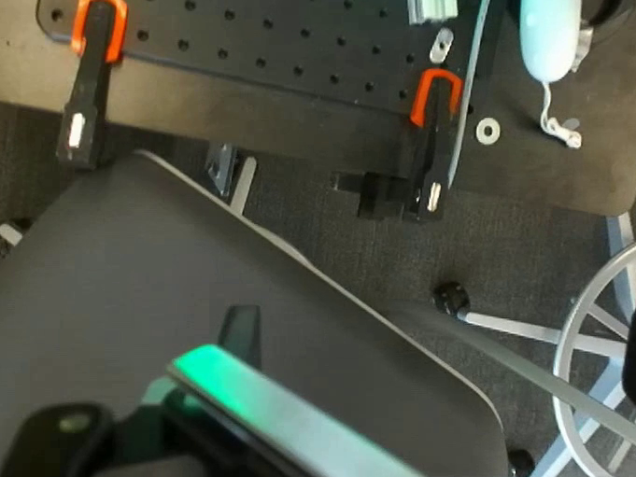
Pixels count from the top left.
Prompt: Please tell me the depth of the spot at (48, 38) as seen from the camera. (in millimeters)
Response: 432 millimeters

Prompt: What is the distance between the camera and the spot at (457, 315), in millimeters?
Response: 1314 millimeters

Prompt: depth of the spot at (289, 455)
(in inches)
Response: 3.5 inches

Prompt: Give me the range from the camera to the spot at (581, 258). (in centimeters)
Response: 141.2 centimeters

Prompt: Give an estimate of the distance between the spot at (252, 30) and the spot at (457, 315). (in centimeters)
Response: 96.1 centimeters

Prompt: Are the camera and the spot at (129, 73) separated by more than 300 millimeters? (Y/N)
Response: Y

